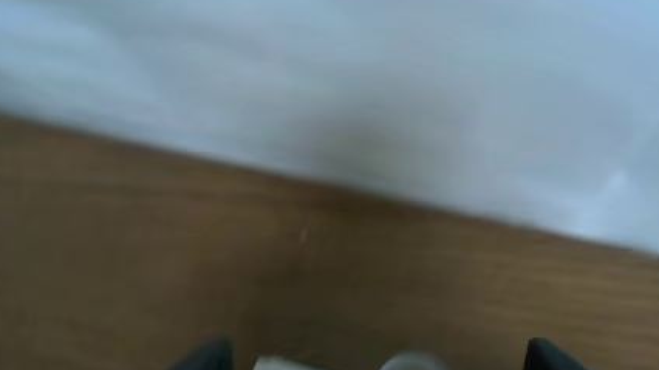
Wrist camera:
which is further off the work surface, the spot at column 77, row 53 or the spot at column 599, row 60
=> spot at column 599, row 60
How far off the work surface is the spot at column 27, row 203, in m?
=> 0.000
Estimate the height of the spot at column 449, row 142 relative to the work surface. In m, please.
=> 0.052
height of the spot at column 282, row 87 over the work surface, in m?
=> 0.065
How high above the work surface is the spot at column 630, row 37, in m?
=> 0.130
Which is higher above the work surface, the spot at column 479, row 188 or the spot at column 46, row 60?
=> spot at column 46, row 60
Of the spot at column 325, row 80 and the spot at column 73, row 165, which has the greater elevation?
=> spot at column 325, row 80
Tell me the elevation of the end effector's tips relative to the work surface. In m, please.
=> 0.144
